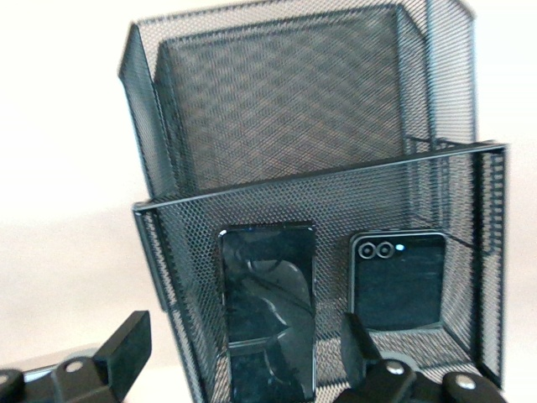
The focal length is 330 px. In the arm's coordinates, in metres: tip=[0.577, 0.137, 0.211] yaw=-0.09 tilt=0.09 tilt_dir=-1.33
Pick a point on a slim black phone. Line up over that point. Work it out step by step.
Slim black phone: pixel (267, 259)
Spot straight below the gripper: (251, 262)
Gap right in the image: about 0.012 m
Gap up in the image: about 0.001 m
Image right, in the arm's axes = (cos(yaw), sin(yaw)) = (cos(-0.09), sin(-0.09)) = (0.996, -0.090)
Image up, in the arm's axes = (-sin(yaw), cos(yaw)) = (0.090, 0.996)
Move = gap right * image right + gap up * image up = 0.012 * (0.996, -0.090) + 0.001 * (0.090, 0.996) = (0.012, 0.000) m
Target = tip + move = (0.577, 0.137) + (0.012, 0.000) = (0.589, 0.137) m
Length of the move = sqrt(0.012^2 + 0.000^2) = 0.012 m
Lined up before the move (within 0.02 m)? 0.012 < 0.02, so yes
